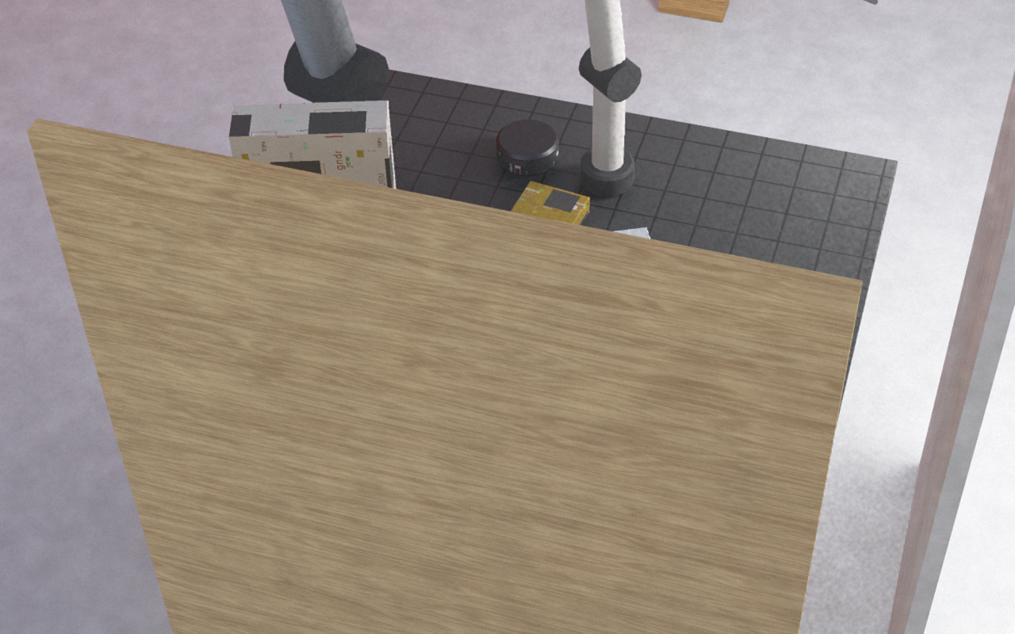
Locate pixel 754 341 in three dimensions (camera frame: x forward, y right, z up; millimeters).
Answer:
(1528, 222, -22)

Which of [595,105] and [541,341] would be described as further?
[595,105]

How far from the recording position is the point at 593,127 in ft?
7.24

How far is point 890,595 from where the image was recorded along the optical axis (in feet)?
8.36

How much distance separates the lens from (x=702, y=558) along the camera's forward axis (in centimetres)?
177.9

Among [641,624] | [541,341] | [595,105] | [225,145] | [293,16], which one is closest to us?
[541,341]

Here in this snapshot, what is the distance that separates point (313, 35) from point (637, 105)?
1418mm

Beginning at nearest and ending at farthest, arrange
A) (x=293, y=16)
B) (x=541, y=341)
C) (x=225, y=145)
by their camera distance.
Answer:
1. (x=541, y=341)
2. (x=293, y=16)
3. (x=225, y=145)

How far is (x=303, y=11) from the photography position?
2.01 metres

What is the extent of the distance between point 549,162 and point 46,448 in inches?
41.05

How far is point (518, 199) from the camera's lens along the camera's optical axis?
221.9 cm

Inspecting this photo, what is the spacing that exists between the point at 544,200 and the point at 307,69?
0.35 m

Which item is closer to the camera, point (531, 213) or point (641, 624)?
point (641, 624)

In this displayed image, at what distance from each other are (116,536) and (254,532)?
72.3cm

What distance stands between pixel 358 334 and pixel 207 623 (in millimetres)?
677

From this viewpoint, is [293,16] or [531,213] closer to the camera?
[293,16]

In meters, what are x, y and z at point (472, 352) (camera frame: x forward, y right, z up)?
(1.659, -0.034, -0.034)

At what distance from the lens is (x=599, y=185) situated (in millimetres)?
2243

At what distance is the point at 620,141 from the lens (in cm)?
221.4

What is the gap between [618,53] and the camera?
6.909 ft

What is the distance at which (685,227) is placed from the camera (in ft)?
7.27

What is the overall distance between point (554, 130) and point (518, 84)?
113.6 cm

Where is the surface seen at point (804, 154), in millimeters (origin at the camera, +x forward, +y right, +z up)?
(2310, 404, 220)
